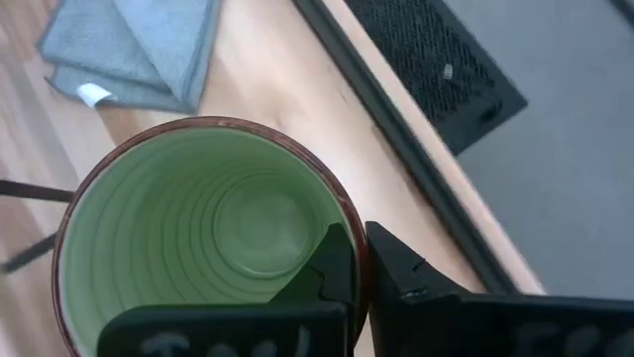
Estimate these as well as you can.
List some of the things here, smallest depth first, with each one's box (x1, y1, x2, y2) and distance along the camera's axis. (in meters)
1. blue-gray cloth: [40, 0, 221, 114]; 0.303 m
2. black floor mat: [346, 0, 526, 154]; 0.606 m

